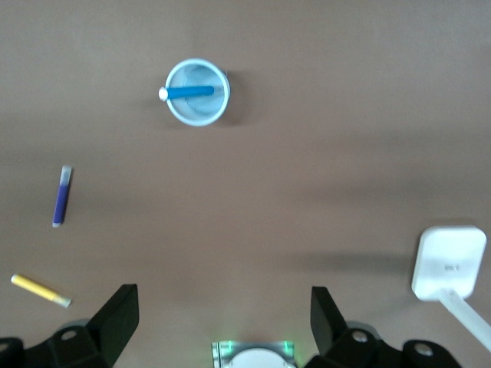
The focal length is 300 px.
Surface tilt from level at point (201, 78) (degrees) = 10
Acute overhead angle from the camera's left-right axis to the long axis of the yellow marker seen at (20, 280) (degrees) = 36
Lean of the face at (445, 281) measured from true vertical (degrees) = 88
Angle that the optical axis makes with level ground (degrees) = 70
